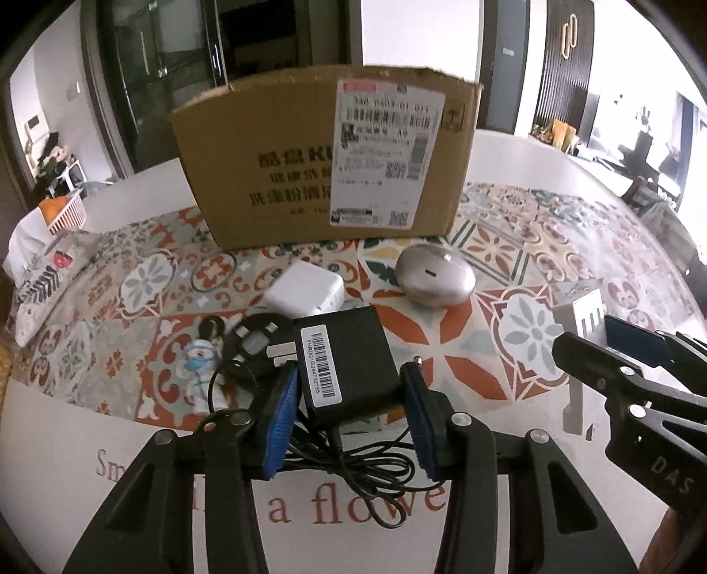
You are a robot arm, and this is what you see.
Measured side to side, is the black power adapter at (349,377) larger than 2 centimetres? Return a boolean. True
How far into the scene is the cardboard box, counting from the camera? Tell me briefly. About 17.0 centimetres from the camera.
Please tell me the depth of the black power adapter at (349,377) as seen from the camera. Tell me briefly. The depth is 10.9 centimetres.
